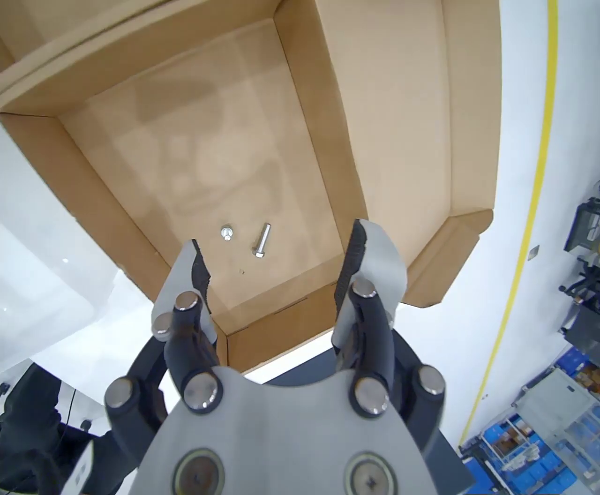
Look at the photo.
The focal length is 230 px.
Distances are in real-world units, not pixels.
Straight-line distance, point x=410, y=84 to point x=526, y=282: 264 centimetres.
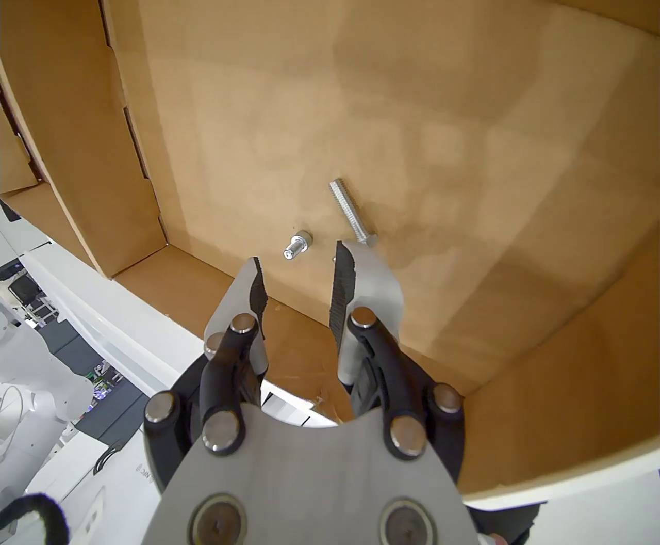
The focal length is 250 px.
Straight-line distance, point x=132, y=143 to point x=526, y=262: 27 centimetres.
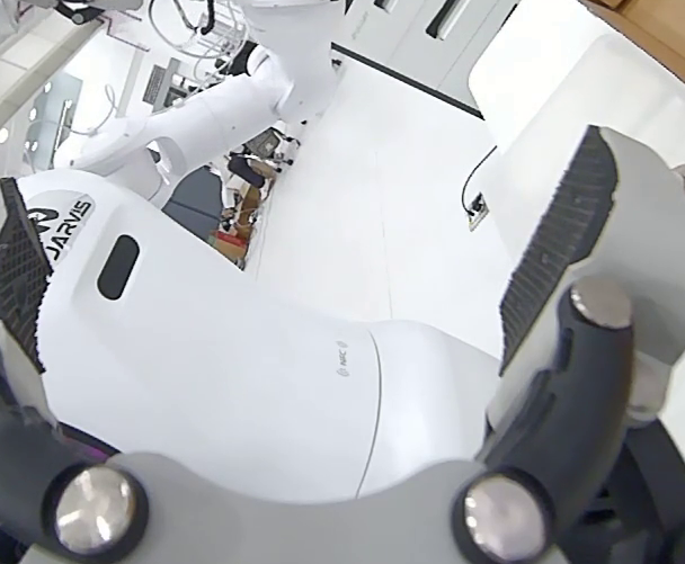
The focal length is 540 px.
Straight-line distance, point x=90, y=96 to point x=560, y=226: 714 centimetres.
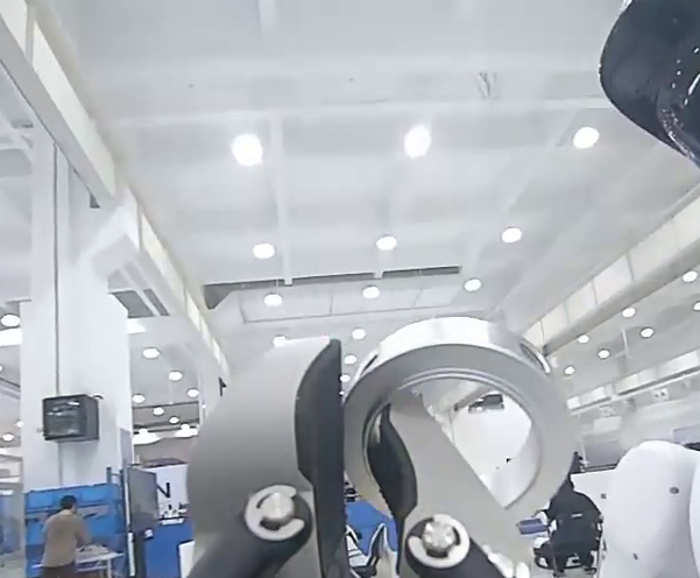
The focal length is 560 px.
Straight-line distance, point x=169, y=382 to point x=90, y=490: 225 centimetres.
